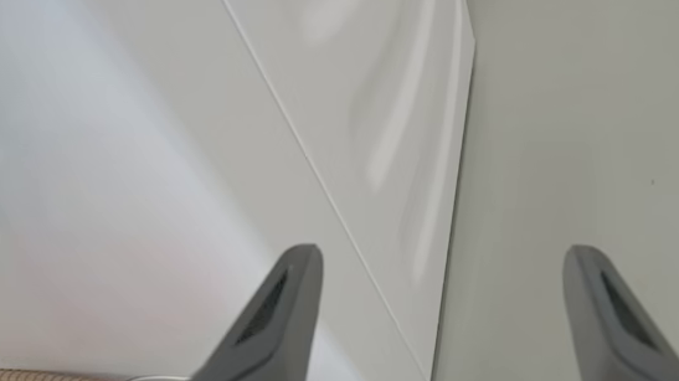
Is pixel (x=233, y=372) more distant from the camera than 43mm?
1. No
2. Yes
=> 2
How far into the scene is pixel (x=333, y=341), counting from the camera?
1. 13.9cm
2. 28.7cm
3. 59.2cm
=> 2
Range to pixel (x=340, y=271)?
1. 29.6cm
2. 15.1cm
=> 1
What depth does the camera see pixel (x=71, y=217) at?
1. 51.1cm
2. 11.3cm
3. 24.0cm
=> 3
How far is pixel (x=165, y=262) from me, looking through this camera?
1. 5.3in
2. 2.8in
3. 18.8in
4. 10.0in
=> 4
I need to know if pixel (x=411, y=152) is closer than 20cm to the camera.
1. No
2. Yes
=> 1
